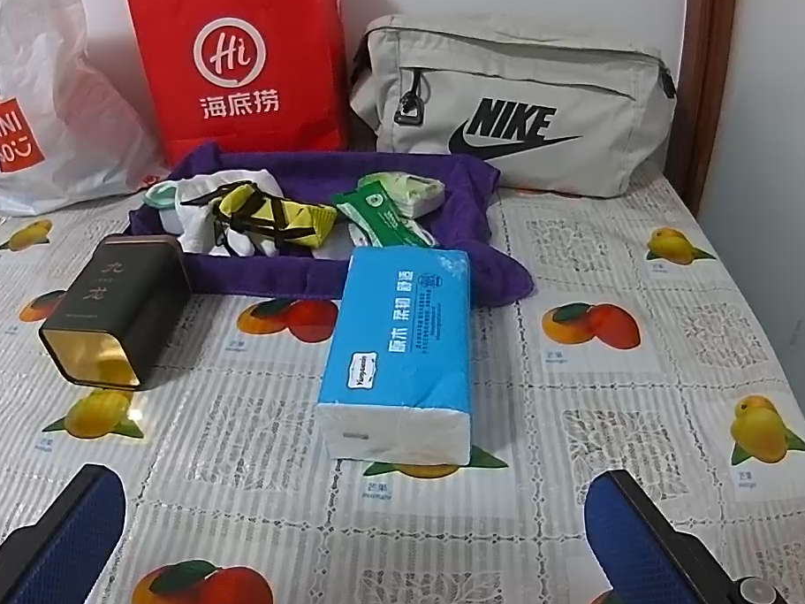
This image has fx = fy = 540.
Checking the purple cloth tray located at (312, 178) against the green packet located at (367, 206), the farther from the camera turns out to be the purple cloth tray.
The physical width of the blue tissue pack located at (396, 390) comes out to 0.084 metres.
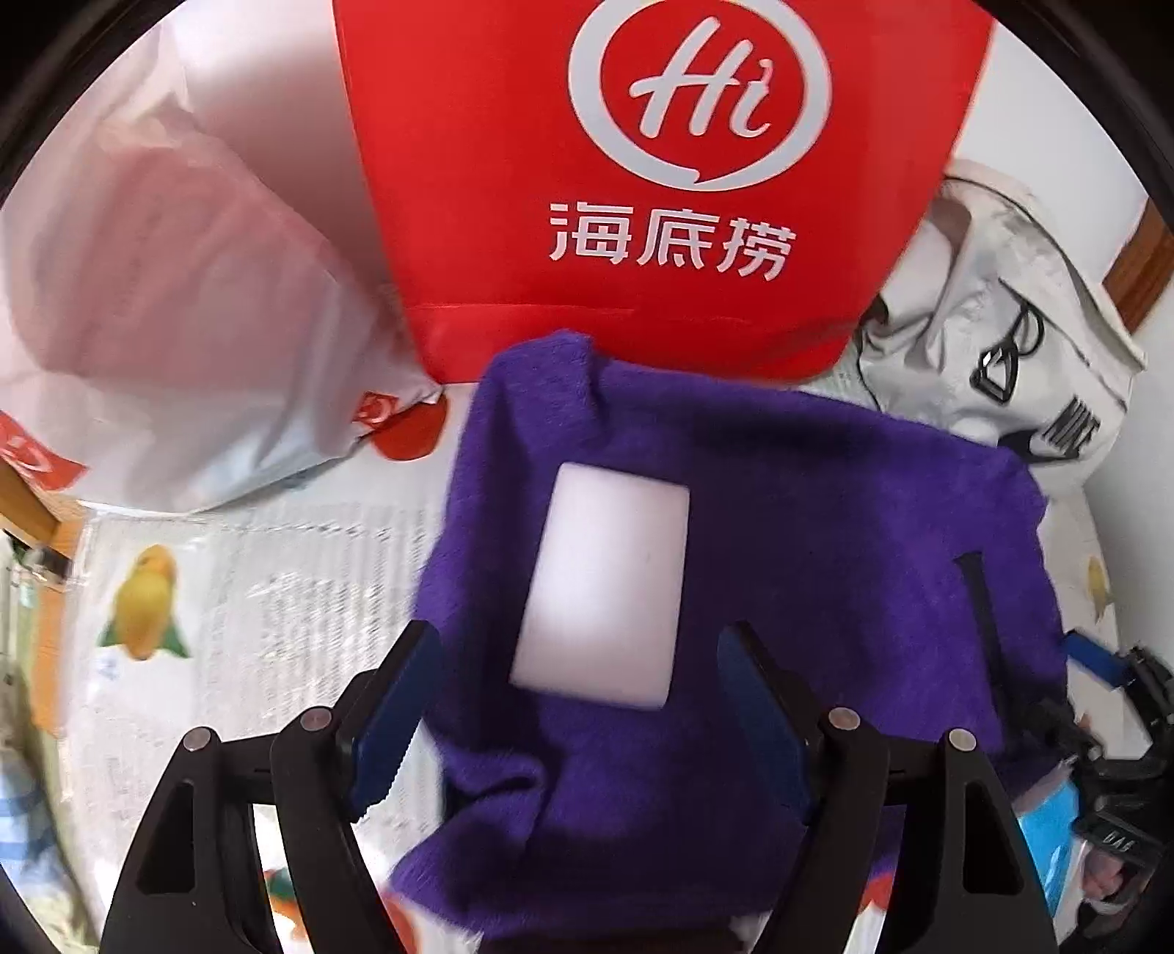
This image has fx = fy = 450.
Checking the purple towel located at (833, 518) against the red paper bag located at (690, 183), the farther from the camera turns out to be the purple towel.
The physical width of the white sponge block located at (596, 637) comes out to 0.049 metres.
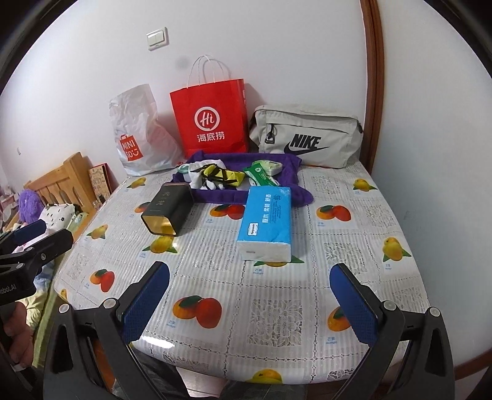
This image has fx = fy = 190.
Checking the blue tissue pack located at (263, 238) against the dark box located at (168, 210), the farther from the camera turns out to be the dark box.
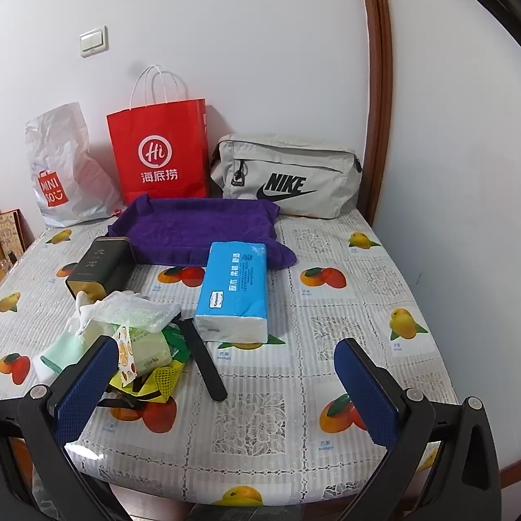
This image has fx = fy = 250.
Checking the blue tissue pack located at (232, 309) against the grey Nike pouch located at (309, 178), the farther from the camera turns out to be the grey Nike pouch.
